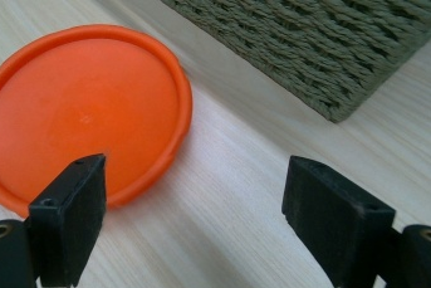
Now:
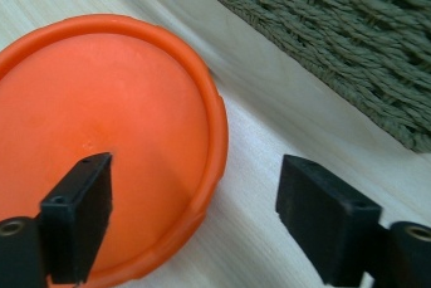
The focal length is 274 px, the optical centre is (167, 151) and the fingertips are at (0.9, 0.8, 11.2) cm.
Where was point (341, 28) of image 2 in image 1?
[270, 31]
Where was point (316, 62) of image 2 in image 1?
[259, 59]
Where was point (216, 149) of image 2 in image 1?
[183, 114]
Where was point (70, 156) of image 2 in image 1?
[70, 128]
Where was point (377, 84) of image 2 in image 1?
[299, 71]
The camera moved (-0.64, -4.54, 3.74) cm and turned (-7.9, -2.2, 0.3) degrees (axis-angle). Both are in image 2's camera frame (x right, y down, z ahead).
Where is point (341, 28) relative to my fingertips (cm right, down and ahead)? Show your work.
Match in image 1: (270, 31)
Lens distortion: small
With the camera's turn undone = (270, 31) rotated by (7.9, 2.2, -0.3) degrees = (290, -20)
Disparity in x = 290 − 341 = -51 px
Pixels from centre = 290 − 167 = 123 px
Depth = (focal length × move right − pixels from centre × move ahead) ÷ disparity = (274 × (-0.64) − 123 × 3.74) ÷ (-51) = (-175.36 − 460.02) ÷ (-51) = -635.38 ÷ (-51) = 12.5 cm
Right of the camera = (x − centre x) × depth ÷ focal length = (341 − 167) × 12.5 ÷ 274 = 7.9 cm
Down from the camera = (y − centre y) × depth ÷ focal length = (28 − 151) × 12.5 ÷ 274 = -5.6 cm
From the fingertips = (right, down, depth) − fingertips = (7.9, -5.6, 12.5) − (0.9, 0.8, 11.2) = (7.0, -6.4, 1.3) cm
Is that point where the fingertips would close? no
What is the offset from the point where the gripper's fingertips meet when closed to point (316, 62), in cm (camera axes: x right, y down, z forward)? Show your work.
Match in image 1: (259, 59)
Lens distortion: small
With the camera's turn undone = (259, 59) rotated by (7.9, 2.2, -0.3) degrees = (276, 12)
Disparity in y = 12 − 62 = -50 px
Pixels from centre = 12 − 151 = -139 px
Depth = (focal length × move down − pixels from centre × move ahead) ÷ disparity = (274 × (-4.54) − (-139) × 3.74) ÷ (-50) = (-1243.96 − (-519.86)) ÷ (-50) = -724.1 ÷ (-50) = 14.5 cm
Right of the camera = (x − centre x) × depth ÷ focal length = (316 − 167) × 14.5 ÷ 274 = 7.9 cm
Down from the camera = (y − centre y) × depth ÷ focal length = (62 − 151) × 14.5 ÷ 274 = -4.7 cm
From the fingertips = (right, down, depth) − fingertips = (7.9, -4.7, 14.5) − (0.9, 0.8, 11.2) = (7.0, -5.5, 3.3) cm
Is that point where the fingertips would close? no
